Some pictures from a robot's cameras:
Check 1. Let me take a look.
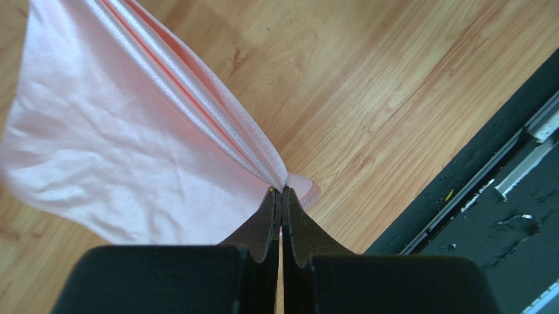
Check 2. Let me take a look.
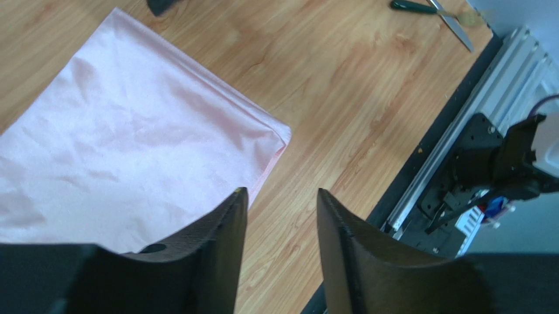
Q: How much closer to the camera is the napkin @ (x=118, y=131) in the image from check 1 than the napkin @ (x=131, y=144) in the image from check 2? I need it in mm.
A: 60
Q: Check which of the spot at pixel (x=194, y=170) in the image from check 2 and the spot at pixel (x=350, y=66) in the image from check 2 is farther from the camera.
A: spot at pixel (x=350, y=66) in the image from check 2
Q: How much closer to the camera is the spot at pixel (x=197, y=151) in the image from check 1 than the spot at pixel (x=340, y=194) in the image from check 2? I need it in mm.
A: 133
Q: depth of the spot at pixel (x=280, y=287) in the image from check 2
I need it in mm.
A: 350
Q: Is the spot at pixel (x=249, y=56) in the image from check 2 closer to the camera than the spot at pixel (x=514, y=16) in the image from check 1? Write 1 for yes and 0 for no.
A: 0
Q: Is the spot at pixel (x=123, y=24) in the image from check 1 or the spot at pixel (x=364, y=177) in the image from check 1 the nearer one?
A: spot at pixel (x=123, y=24) in the image from check 1
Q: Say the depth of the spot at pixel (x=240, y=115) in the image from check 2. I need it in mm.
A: 351
